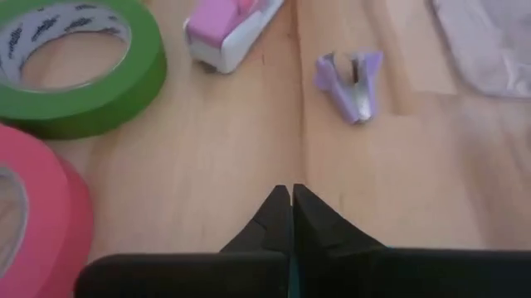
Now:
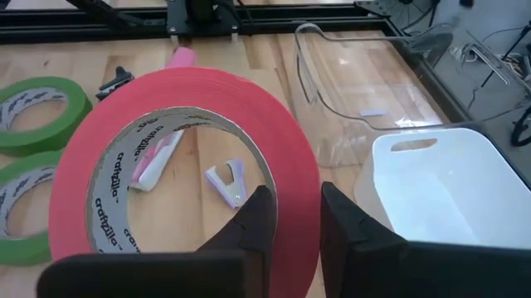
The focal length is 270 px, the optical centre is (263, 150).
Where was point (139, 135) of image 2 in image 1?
out of view
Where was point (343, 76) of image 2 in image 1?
out of view
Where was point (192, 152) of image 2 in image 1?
[291, 36]
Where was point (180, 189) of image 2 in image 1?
[271, 80]
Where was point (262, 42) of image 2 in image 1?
out of view
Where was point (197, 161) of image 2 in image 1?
[298, 49]
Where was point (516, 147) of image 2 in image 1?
out of view
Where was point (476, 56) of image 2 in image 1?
out of view
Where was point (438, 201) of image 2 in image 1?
out of view
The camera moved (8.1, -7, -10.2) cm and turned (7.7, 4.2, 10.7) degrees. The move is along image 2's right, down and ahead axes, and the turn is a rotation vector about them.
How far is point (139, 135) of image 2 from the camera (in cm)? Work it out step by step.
Match in image 1: out of view, so can't triangulate
Estimated depth: about 12.7 cm
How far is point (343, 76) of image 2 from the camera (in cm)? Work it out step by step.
Match in image 1: out of view, so can't triangulate
Estimated depth: about 46.1 cm
